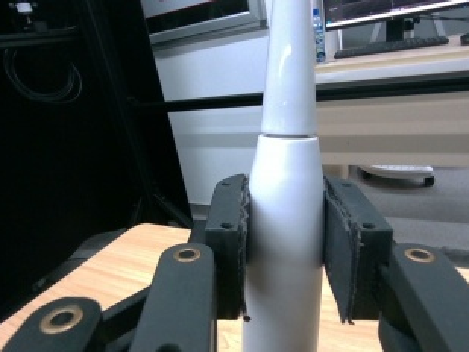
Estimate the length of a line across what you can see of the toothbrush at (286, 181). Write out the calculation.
Real size ≈ 2.1 cm
Edge pixels: (250, 181), (323, 183)
Apparent size = √((323 - 250)² + (183 - 181)²) = 73 px
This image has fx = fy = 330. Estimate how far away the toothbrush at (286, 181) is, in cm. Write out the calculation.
Distance from the camera = focal length · real size / apparent size = 330 · 2.1 / 73 = 9.5 cm
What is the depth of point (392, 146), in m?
1.259
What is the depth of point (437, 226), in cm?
135.2
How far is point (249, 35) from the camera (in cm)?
129.4
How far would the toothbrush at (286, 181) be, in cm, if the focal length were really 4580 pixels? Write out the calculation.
Distance from the camera = focal length · real size / apparent size = 4580 · 2.1 / 73 = 131.8 cm
